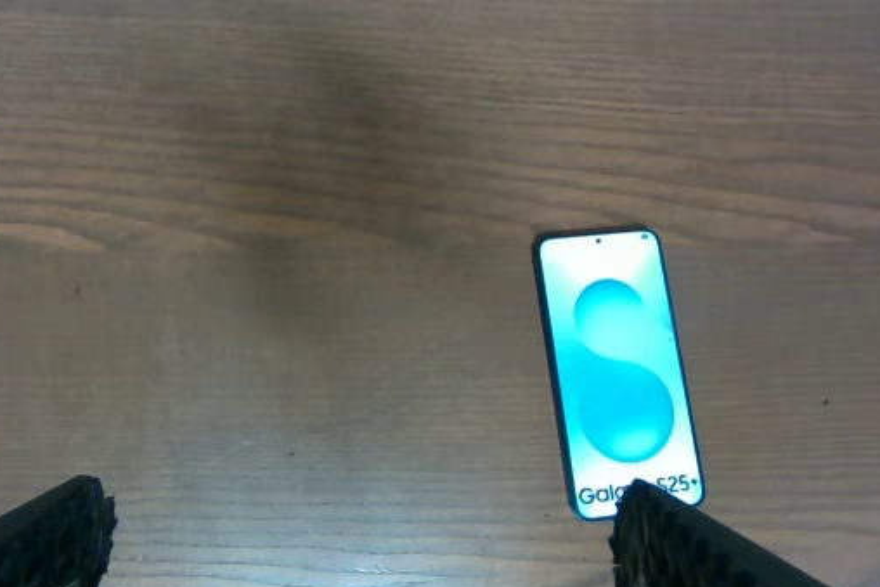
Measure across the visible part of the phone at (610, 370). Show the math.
Real size: about 7.5 cm
Opposite edges: (552, 379), (680, 360)
Apparent size = sqrt((680 - 552)^2 + (379 - 360)^2) = 129 px
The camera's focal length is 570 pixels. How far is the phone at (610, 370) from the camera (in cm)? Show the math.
Depth = focal length * real size / apparent size = 570 * 7.5 / 129 = 33.1 cm
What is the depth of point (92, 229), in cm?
30.5
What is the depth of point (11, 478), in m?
0.282
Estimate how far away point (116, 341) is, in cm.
29.7
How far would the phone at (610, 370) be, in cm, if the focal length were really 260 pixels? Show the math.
Depth = focal length * real size / apparent size = 260 * 7.5 / 129 = 15.1 cm
